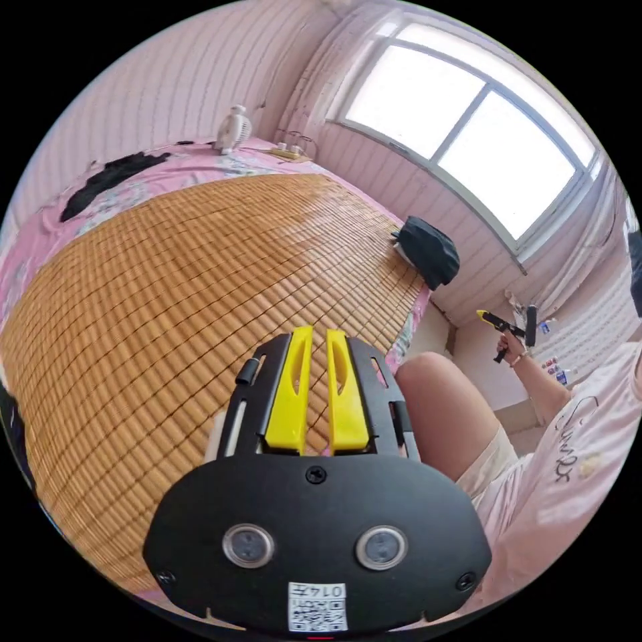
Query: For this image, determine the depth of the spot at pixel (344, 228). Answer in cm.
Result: 72.0
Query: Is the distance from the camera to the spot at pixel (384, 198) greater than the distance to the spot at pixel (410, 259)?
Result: Yep
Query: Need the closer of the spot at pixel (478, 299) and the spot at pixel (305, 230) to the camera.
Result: spot at pixel (305, 230)
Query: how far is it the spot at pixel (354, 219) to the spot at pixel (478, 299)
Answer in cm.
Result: 161.6
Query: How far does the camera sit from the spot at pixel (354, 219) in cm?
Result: 81.6
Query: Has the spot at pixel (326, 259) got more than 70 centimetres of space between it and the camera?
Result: Nope
